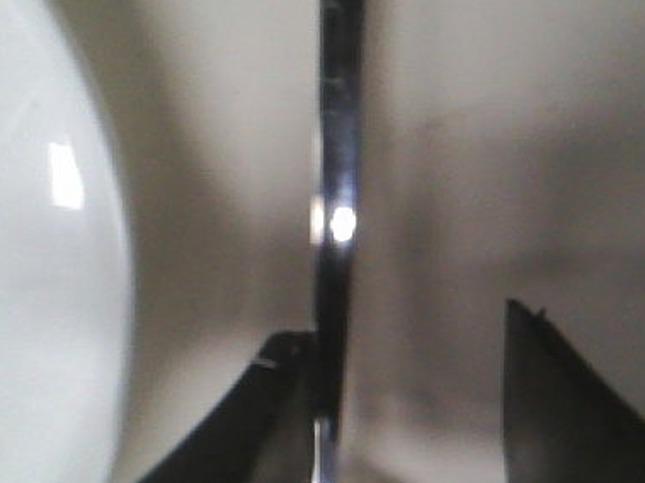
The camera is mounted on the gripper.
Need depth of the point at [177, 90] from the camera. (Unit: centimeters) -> Around 13.6 centimetres
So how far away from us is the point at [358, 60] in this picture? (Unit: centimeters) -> Around 13.0 centimetres
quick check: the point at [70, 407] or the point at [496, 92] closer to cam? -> The point at [496, 92]
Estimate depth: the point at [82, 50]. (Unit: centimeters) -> Around 13.6 centimetres
